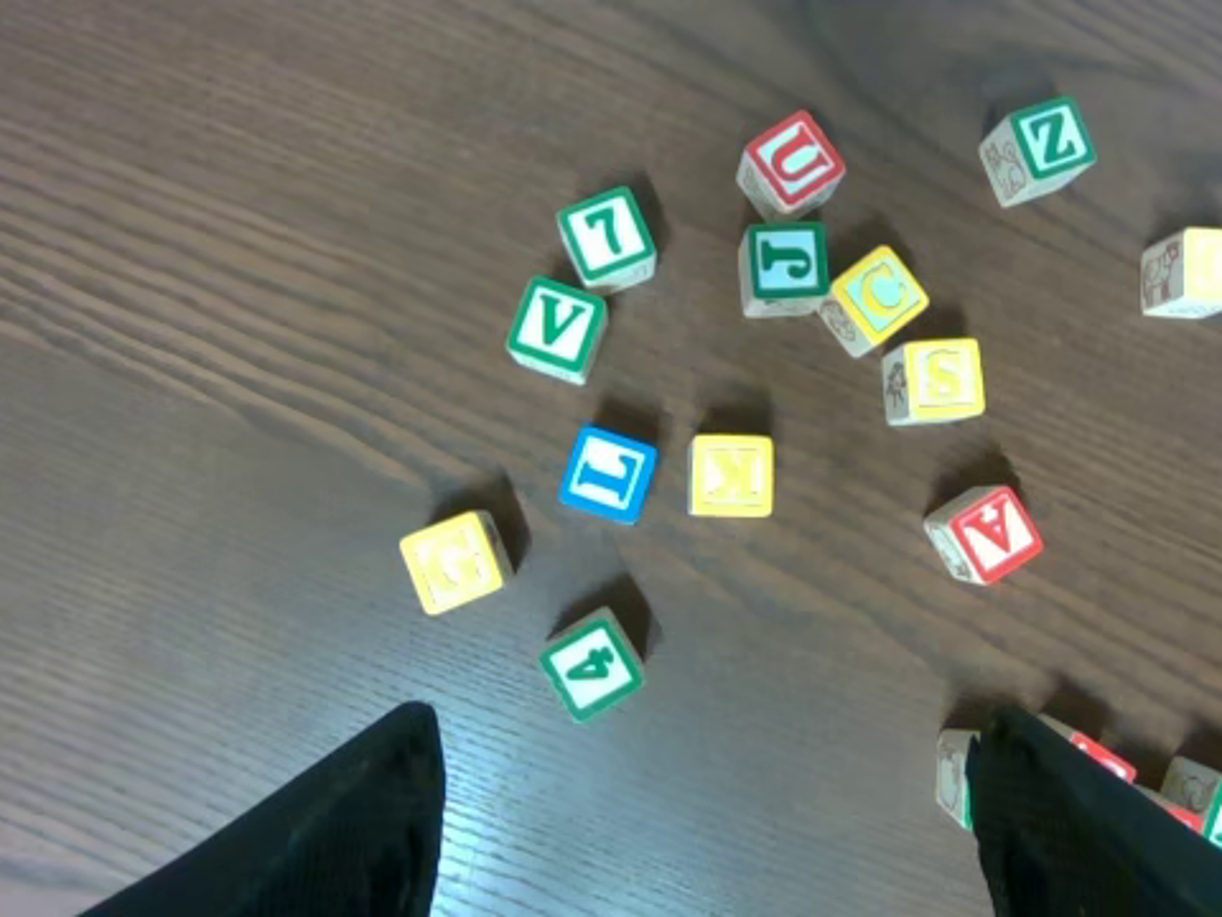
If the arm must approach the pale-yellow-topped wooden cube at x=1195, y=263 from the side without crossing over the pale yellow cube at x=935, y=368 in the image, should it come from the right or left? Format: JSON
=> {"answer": "right"}
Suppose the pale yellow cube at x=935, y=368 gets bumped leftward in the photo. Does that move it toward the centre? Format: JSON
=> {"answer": "yes"}
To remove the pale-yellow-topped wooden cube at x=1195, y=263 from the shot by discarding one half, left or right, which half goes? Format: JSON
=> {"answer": "right"}
